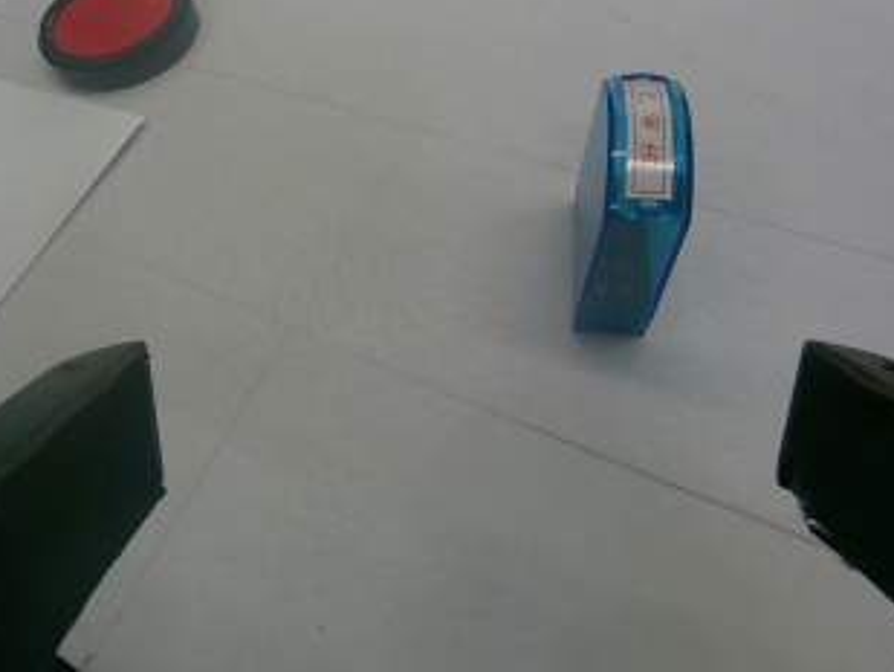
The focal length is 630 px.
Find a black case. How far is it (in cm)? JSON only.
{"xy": [114, 27], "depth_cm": 27.0}
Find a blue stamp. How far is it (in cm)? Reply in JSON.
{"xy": [632, 201], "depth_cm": 14.1}
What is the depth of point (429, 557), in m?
0.16
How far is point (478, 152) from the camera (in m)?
0.23
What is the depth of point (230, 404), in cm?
19.2
